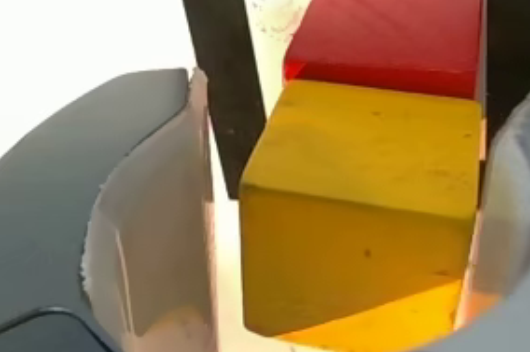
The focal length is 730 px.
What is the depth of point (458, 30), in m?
0.160
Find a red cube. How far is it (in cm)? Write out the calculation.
Position in the image: (383, 38)
Edge pixels: (299, 26), (481, 46)
Size in the image = sqrt((481 - 299)^2 + (46 - 26)^2) = 183 px
True size ≈ 4.0 cm
Distance from the camera = focal length * true size / size in the image = 730 * 4.0 / 183 = 16.0 cm
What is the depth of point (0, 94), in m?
0.248
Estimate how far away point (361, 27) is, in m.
0.166
